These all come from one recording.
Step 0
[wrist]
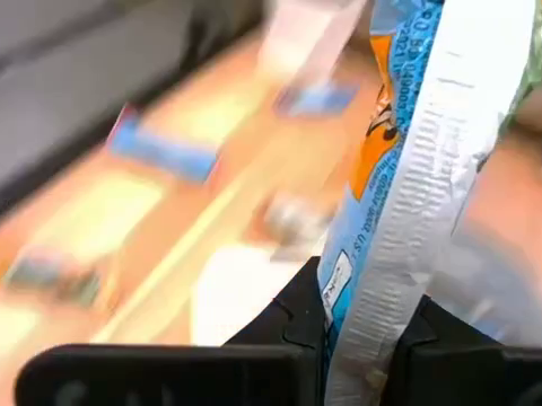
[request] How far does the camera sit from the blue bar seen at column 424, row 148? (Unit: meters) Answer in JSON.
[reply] {"answer_m": 0.057}
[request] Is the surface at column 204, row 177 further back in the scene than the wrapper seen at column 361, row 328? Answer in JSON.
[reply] {"answer": true}
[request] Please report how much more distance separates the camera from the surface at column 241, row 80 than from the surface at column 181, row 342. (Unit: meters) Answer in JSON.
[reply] {"answer_m": 0.222}
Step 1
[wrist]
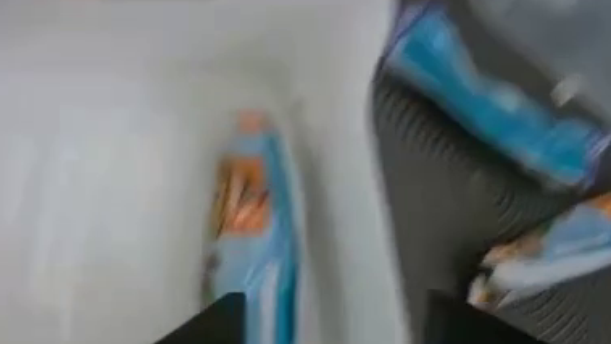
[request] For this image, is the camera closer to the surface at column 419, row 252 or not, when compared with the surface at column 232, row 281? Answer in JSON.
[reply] {"answer": false}
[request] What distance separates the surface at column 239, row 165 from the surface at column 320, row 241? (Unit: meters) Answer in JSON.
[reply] {"answer_m": 0.041}
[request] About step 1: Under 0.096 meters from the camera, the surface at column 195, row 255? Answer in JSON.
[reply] {"answer": false}
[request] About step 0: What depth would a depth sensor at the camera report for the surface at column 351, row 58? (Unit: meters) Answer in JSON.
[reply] {"answer_m": 0.639}
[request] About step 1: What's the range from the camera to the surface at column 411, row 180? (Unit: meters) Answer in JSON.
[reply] {"answer_m": 0.248}
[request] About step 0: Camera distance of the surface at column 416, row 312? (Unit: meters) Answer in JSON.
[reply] {"answer_m": 0.067}
